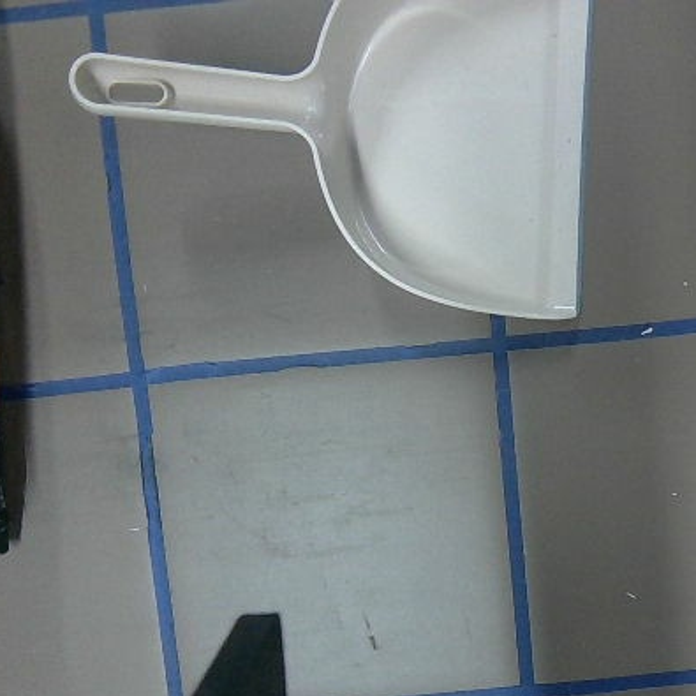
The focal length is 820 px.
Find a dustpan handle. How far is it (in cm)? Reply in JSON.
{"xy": [118, 87], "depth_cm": 45.0}
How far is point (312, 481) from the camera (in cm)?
54.9
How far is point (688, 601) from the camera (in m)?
0.557
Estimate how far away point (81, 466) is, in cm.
54.7
